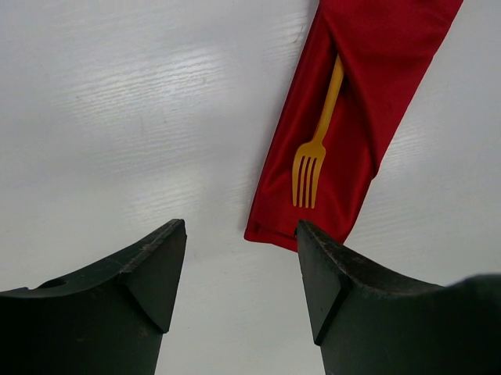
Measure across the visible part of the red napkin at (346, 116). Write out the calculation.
Actual size ≈ 7.9 cm
Edge pixels: (290, 89), (391, 137)
Apparent size = sqrt((391 - 290)^2 + (137 - 89)^2) = 112 px
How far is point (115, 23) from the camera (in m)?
0.201
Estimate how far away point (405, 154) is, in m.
0.242
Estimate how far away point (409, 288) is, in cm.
6.5
